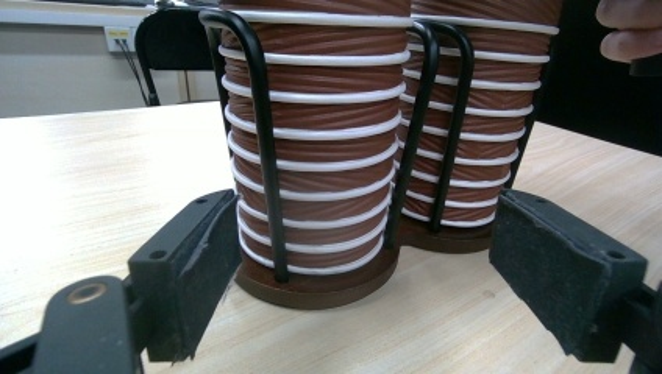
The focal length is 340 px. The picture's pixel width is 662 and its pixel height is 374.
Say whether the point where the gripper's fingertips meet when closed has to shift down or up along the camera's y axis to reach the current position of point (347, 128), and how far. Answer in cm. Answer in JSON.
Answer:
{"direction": "up", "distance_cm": 3.1}

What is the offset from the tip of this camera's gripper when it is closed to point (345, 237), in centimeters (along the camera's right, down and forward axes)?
(-0.3, 1.7, 5.1)

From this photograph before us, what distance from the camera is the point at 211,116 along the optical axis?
1.445ft

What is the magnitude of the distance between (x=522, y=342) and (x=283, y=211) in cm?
12.9

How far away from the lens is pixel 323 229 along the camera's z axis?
0.522 feet

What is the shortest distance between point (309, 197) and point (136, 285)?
0.289 feet

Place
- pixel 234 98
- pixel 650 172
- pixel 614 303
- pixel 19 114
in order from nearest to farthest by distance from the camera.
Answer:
pixel 614 303
pixel 234 98
pixel 650 172
pixel 19 114

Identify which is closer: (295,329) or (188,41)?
(295,329)

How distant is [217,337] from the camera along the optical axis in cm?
15.2

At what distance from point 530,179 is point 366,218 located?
0.241 m

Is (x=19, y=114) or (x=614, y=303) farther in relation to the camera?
(x=19, y=114)

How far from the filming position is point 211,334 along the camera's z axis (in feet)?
0.502

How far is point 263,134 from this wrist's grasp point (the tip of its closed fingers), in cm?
5.0

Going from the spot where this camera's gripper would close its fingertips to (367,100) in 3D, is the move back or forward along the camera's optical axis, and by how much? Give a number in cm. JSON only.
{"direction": "forward", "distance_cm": 2.1}

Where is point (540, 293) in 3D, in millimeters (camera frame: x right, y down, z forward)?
(51, 26, 81)

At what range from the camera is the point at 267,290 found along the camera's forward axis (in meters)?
0.168

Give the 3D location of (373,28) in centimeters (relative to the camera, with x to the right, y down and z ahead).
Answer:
(1.6, -5.9, 12.5)

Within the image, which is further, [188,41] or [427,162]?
[188,41]

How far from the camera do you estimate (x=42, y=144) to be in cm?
32.5

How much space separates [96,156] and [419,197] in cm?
29.1

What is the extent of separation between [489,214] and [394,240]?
70 mm

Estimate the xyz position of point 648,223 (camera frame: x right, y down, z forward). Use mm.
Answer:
(251, 29, 266)

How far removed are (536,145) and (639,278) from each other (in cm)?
41.3

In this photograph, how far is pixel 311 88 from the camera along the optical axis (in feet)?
0.421

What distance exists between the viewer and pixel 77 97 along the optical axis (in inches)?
48.69

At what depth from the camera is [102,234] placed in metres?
0.210

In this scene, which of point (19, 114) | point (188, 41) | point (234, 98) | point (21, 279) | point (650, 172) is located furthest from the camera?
point (19, 114)
